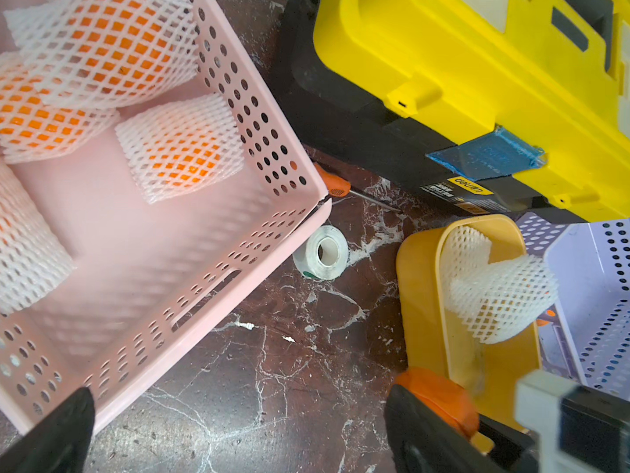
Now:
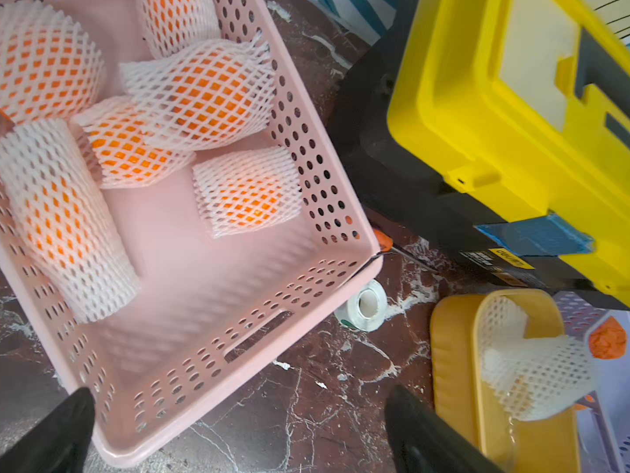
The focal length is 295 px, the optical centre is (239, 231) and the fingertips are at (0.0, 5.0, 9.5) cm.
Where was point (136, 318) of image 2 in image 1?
[78, 300]
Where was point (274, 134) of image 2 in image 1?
[208, 80]
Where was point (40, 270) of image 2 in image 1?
out of view
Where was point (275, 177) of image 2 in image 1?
[208, 127]
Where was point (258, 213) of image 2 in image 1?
[194, 170]
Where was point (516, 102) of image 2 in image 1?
[449, 0]
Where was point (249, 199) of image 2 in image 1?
[181, 155]
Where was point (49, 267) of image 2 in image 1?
out of view
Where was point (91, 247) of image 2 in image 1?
out of view
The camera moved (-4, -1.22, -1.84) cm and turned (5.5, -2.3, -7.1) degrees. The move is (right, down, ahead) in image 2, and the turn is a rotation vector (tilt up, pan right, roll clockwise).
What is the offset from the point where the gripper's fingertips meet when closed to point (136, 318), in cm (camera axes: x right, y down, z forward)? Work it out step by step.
In image 1: (78, 300)
Lens distortion: small
Without the rotation = (78, 300) rotated by (-5.5, 2.3, 7.1) degrees = (80, 309)
Shift in x = 80 − 136 = -56 px
Pixels from centre = 80 − 239 = -159 px
Depth = (focal length × move right − pixels from centre × move ahead) ÷ shift = (295 × (-4) − (-159) × (-1.84)) ÷ (-56) = (-1180 − 292.56) ÷ (-56) = -1472.56 ÷ (-56) = 26.3 cm
Right of the camera ≈ -9.1 cm
Down from the camera ≈ 7.2 cm
Offset = (right, down, depth) − fingertips = (-9.1, 7.2, 26.3) − (0.0, 5.0, 9.5) = (-9.1, 2.2, 16.8) cm
Is that point where the fingertips would close? no
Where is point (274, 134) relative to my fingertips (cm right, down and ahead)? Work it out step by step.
In image 1: (208, 80)
Lens distortion: small
Without the rotation = (208, 80) rotated by (-5.5, 2.3, 7.1) degrees = (237, 113)
Shift in x = 237 − 274 = -37 px
Pixels from centre = 237 − 239 = -2 px
Depth = (focal length × move right − pixels from centre × move ahead) ÷ shift = (295 × (-4) − (-2) × (-1.84)) ÷ (-37) = (-1180 − 3.68) ÷ (-37) = -1183.68 ÷ (-37) = 32.0 cm
Right of the camera ≈ 3.9 cm
Down from the camera ≈ -9.8 cm
Offset = (right, down, depth) − fingertips = (3.9, -9.8, 32.0) − (0.0, 5.0, 9.5) = (3.9, -14.8, 22.5) cm
Is that point where the fingertips would close? no
